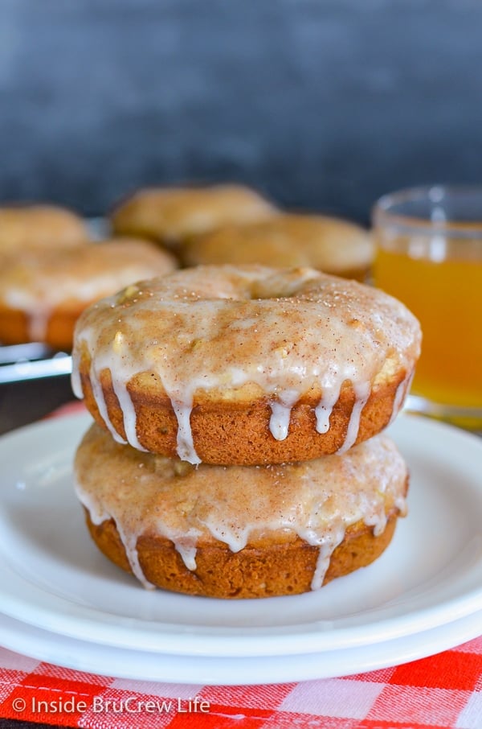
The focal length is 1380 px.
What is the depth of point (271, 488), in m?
0.344
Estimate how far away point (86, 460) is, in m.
0.370
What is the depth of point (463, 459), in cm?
41.2
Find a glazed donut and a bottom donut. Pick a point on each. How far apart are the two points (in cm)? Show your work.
Glazed donut: pixel (246, 364), depth ≈ 32.8 cm
Bottom donut: pixel (241, 516), depth ≈ 34.2 cm
Gap across the image ≈ 3.7 cm
Depth gap = 34.2 − 32.8 = 1.4 cm
Total distance = √(gap across the image² + depth gap²) = √(3.7² + 1.4²) = 4.0 cm
